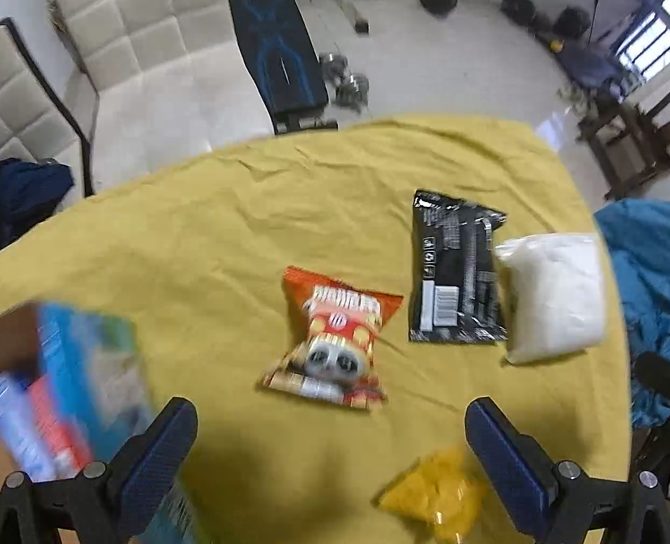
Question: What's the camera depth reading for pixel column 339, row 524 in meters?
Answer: Approximately 0.206 metres.

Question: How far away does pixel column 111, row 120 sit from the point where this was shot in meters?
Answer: Approximately 0.595 metres.

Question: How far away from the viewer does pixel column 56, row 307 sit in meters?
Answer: Approximately 0.121 metres.

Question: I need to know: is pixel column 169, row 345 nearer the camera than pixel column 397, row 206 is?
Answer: Yes.

